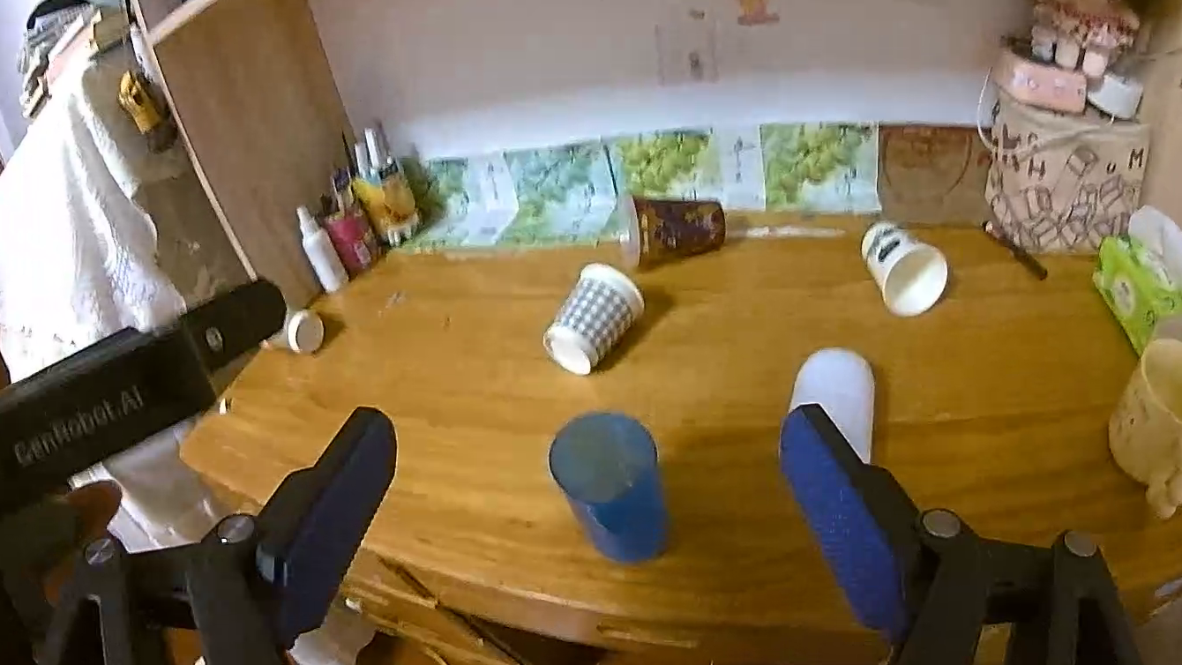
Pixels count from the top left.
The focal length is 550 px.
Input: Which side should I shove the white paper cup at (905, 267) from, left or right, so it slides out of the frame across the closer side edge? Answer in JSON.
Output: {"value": "left"}
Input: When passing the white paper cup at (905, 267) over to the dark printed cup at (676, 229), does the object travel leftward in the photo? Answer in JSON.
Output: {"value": "yes"}
